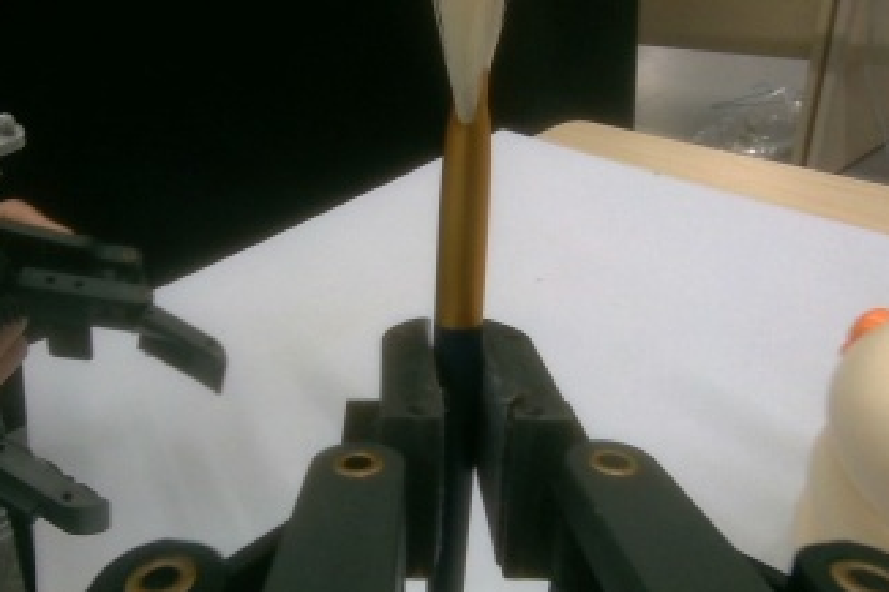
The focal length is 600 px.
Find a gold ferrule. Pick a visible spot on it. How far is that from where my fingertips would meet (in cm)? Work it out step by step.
Where the fingertips would meet: at (441, 361), depth ≈ 11.2 cm
Gold ferrule: at (462, 255), depth ≈ 9.2 cm
Forward = object depth - fingertip depth = 9.2 - 11.2 = -2.0 cm
Right of the fingertips ≈ 0.2 cm
Down from the fingertips ≈ -1.8 cm
Straight-line distance = √(forward² + right² + down²) = √((-2.0)² + 0.2² + (-1.8)²) = 2.7 cm
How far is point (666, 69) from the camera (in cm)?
235.9
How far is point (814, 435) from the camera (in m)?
0.259
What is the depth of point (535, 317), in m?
0.365
